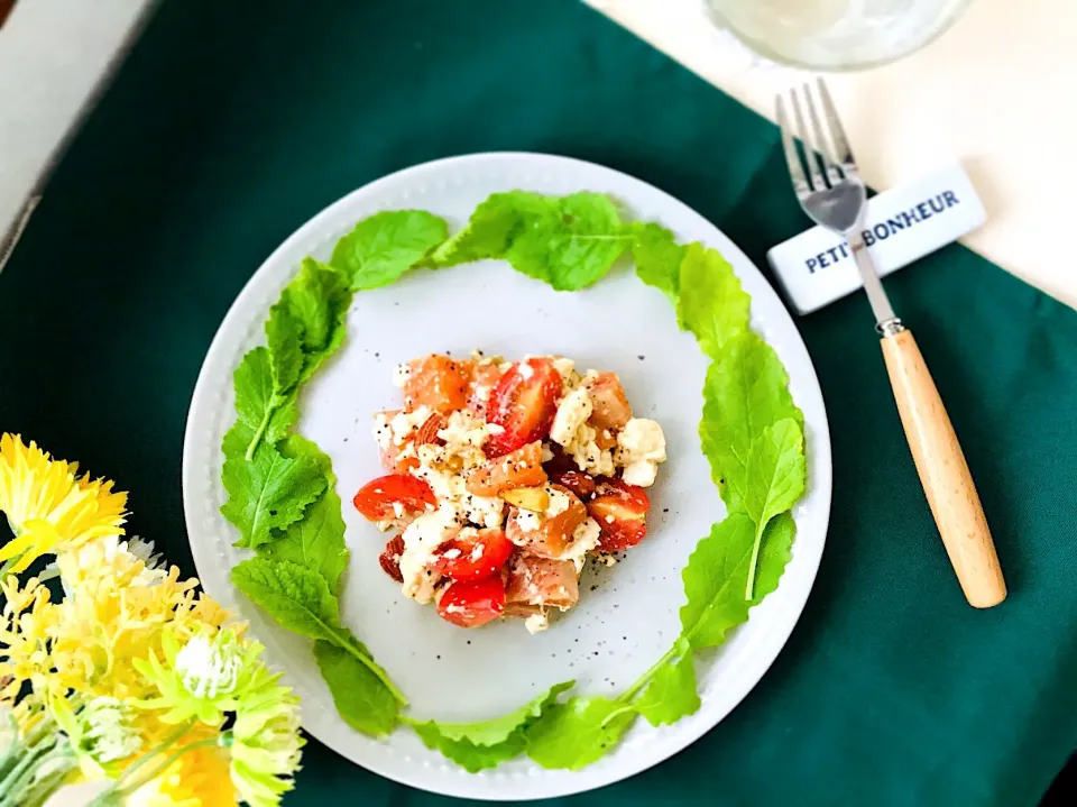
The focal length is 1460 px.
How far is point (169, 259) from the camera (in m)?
0.561
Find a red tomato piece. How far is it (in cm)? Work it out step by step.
Position in the image: (523, 404)
Edges: (497, 456), (546, 359)
Size in pixels = √((546 − 497)² + (456 − 359)²) = 109 px
Actual size ≈ 3.8 cm
Distance = focal length × actual size ÷ size in pixels = 1460 × 3.8 ÷ 109 = 50.9 cm
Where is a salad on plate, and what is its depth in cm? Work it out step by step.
Position in the image: (508, 484)
Edges: (380, 556), (654, 421)
Size in pixels = √((654 − 380)² + (556 − 421)²) = 305 px
Actual size ≈ 10.7 cm
Distance = focal length × actual size ÷ size in pixels = 1460 × 10.7 ÷ 305 = 51.2 cm
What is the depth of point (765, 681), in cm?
53.6
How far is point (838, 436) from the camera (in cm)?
54.4
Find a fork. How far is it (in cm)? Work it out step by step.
Position in the image: (899, 348)
Edges: (795, 92), (993, 604)
Size in pixels = √((993 − 795)² + (604 − 92)²) = 549 px
Actual size ≈ 19.6 cm
Distance = focal length × actual size ÷ size in pixels = 1460 × 19.6 ÷ 549 = 52.1 cm
